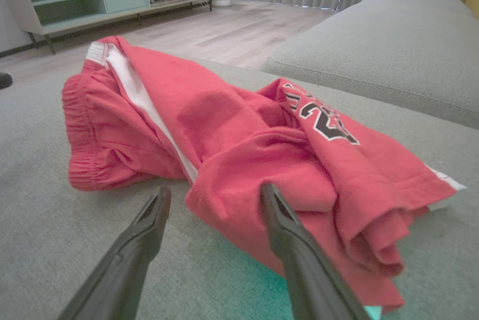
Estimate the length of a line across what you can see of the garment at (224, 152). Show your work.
True size ≈ 20.6 cm
Edge pixels: (64, 84), (408, 231)
Apparent size = √((408 - 64)² + (231 - 84)²) = 374 px
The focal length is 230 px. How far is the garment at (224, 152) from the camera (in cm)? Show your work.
Depth = focal length · true size / apparent size = 230 · 20.6 / 374 = 12.7 cm
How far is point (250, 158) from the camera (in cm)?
12.0
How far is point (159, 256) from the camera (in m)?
0.135
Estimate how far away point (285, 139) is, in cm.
12.5
